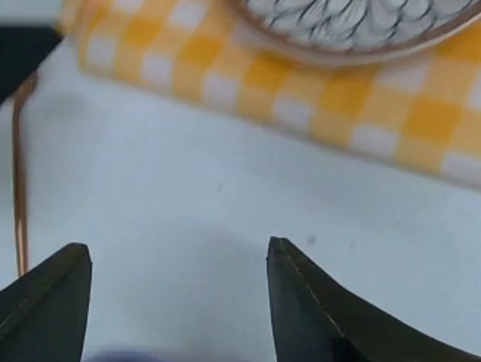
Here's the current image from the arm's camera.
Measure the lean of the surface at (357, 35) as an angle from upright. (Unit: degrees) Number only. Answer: 60
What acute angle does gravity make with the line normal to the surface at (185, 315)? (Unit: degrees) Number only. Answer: 0
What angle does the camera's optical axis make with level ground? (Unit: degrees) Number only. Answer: 67
